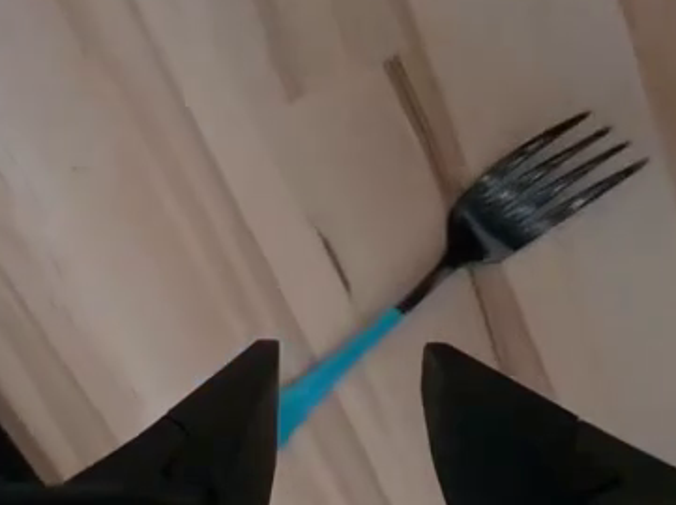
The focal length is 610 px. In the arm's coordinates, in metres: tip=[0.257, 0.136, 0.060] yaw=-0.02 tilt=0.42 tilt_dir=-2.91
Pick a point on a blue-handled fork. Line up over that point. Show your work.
Blue-handled fork: at (510, 208)
Where the gripper would land: (446, 237)
Offset right in the picture: about 0.015 m
Offset up in the picture: about 0.010 m
Picture right, in the arm's axes = (cos(yaw), sin(yaw)) = (cos(-0.02), sin(-0.02)) = (1.000, -0.020)
Picture up, in the arm's axes = (-sin(yaw), cos(yaw)) = (0.020, 1.000)
Move = offset right * picture right + offset up * picture up = 0.015 * (1.000, -0.020) + 0.010 * (0.020, 1.000) = (0.015, 0.010) m
Goal = tip + move = (0.257, 0.136) + (0.015, 0.010) = (0.272, 0.146) m
Distance to move = sqrt(0.015^2 + 0.010^2) = 0.018 m
Lined up before moving (within 0.02 m)? 0.018 < 0.02, so yes
